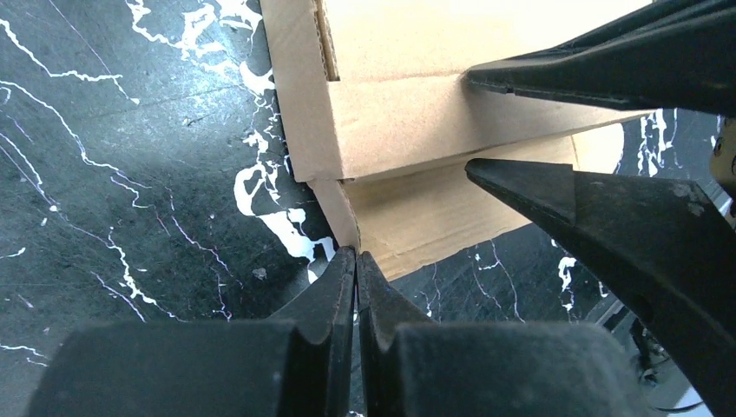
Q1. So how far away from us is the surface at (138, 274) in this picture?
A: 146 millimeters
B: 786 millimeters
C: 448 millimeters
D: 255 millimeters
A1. A

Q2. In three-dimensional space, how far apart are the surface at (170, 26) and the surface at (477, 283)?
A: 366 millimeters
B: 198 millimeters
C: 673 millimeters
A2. B

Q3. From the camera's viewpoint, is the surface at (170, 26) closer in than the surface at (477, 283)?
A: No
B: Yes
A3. B

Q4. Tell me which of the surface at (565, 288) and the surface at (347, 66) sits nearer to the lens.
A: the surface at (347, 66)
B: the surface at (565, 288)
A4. A

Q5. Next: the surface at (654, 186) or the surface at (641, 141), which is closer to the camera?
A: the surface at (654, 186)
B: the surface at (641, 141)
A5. A

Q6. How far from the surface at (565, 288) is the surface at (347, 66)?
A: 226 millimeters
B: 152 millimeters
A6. A

